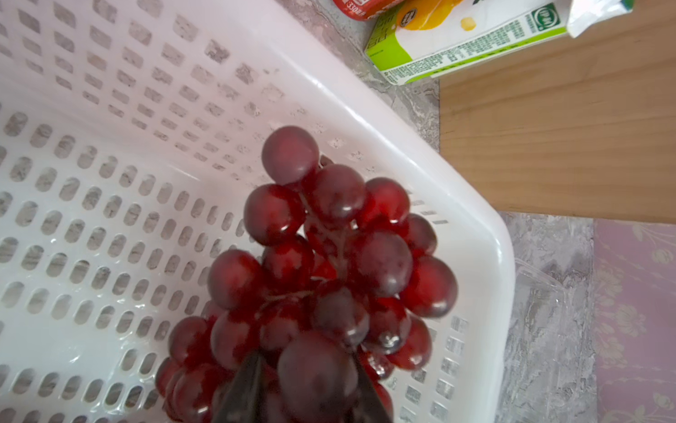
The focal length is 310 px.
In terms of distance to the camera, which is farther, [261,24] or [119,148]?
[119,148]

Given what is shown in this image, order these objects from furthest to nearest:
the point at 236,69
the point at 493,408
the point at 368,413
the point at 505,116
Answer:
the point at 505,116 > the point at 493,408 > the point at 236,69 > the point at 368,413

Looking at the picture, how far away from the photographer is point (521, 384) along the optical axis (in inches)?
17.28

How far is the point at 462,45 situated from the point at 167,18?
0.181m

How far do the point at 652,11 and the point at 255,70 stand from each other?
242mm

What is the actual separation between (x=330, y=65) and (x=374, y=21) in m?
0.182

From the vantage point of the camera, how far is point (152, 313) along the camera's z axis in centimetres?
15.7

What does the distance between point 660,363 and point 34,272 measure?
855 mm

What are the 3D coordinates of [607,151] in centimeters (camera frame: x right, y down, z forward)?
(17.0, -3.7, 21.7)

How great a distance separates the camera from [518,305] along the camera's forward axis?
0.425 metres

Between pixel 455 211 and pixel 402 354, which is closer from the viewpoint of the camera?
pixel 402 354

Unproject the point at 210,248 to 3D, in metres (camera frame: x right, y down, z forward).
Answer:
(-0.075, 0.020, 0.174)

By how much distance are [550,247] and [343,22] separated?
1.379 feet

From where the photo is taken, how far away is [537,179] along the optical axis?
0.817 feet

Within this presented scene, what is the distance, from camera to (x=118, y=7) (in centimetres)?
7.6

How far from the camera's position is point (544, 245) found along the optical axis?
464 millimetres

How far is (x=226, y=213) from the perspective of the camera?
0.584 ft

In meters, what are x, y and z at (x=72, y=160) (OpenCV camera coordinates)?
(-0.126, -0.022, 0.129)

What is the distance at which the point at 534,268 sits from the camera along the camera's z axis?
447 millimetres

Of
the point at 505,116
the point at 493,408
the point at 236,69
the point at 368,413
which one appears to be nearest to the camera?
the point at 368,413

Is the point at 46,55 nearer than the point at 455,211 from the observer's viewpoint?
Yes

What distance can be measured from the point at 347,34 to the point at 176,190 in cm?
16.8

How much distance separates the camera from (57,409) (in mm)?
134
